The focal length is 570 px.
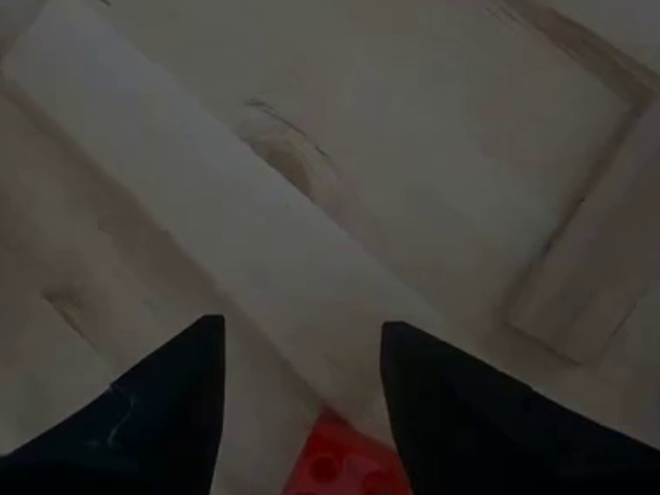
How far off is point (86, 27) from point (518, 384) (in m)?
0.20

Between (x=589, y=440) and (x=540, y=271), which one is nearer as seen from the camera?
(x=589, y=440)

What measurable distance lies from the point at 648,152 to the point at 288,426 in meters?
0.13

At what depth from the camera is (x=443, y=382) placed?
0.264ft

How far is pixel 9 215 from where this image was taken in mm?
203

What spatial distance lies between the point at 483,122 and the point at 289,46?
0.07m

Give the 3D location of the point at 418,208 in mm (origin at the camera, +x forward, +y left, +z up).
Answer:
(185, -27, 12)

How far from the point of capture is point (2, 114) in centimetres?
20.6

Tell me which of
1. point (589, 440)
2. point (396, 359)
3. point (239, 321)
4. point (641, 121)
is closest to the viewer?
point (589, 440)

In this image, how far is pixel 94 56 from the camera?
0.663 feet

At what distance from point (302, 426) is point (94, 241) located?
9.8 cm

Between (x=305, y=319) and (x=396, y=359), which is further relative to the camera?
(x=305, y=319)

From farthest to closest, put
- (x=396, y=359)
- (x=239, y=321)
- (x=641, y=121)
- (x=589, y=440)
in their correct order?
(x=239, y=321), (x=641, y=121), (x=396, y=359), (x=589, y=440)

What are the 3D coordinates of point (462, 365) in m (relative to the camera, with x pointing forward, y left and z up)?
(0.086, -0.019, -0.017)

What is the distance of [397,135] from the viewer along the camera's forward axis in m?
0.19

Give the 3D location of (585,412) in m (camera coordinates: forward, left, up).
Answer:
(0.175, -0.073, -0.048)

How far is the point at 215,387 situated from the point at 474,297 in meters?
0.11

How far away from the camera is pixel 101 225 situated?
7.80 inches

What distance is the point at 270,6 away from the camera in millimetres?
195

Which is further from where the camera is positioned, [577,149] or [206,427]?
[577,149]

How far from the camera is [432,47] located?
0.614ft

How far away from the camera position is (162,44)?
0.653 ft

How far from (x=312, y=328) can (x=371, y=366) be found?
0.073 feet
